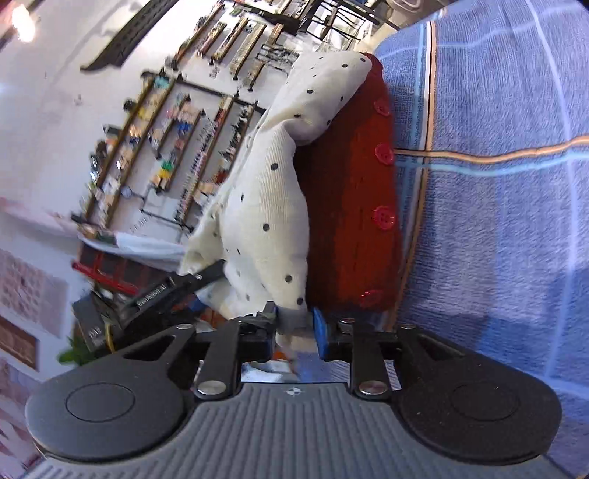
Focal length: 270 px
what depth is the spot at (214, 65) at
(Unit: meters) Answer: About 2.454 m from the camera.
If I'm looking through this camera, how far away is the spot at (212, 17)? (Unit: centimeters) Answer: Somewhere near 245.0 cm.
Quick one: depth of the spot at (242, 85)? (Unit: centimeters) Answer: 254.6 cm.
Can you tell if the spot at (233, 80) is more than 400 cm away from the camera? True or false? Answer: false
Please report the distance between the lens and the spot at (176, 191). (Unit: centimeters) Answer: It's roughly 220.7 cm from the lens.
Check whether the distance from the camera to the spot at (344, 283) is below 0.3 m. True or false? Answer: true
